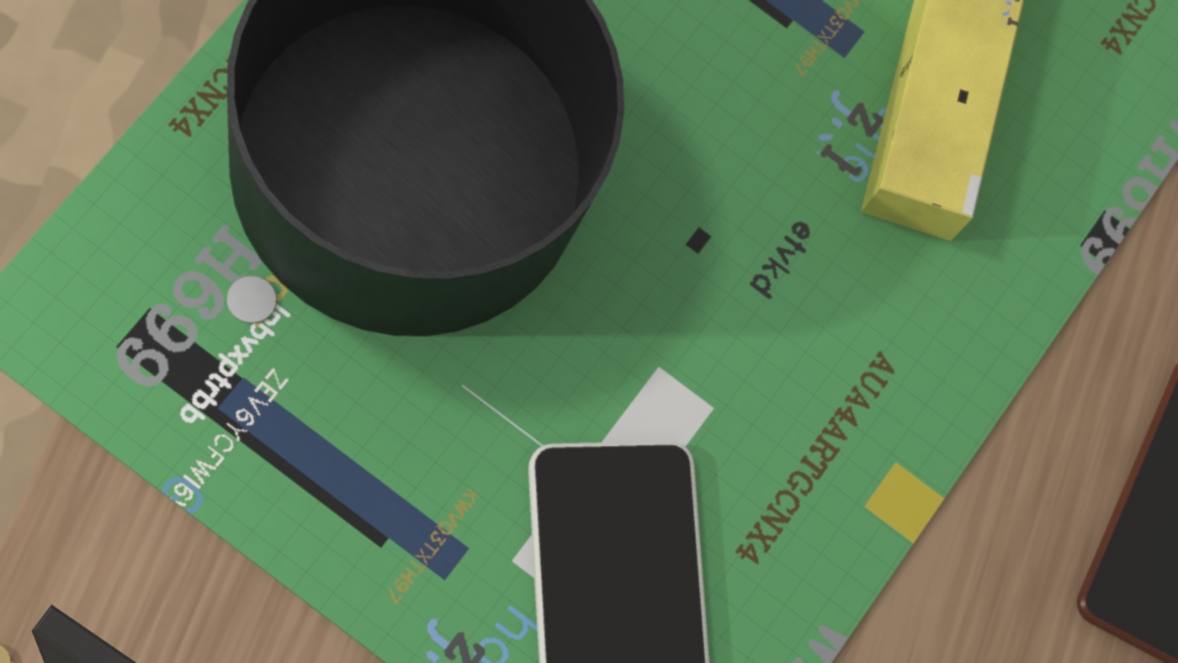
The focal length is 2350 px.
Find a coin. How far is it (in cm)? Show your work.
Location: (252, 299)
Edge pixels: (227, 299), (275, 299)
Size in pixels = 275 - 227 = 48 px
True size ≈ 2.1 cm
Distance = focal length * true size / size in pixels = 2350 * 2.1 / 48 = 102.8 cm
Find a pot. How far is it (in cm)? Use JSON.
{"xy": [418, 150], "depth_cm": 109.0}
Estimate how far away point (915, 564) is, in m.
1.079
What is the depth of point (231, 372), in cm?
105.1
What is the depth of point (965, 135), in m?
1.104
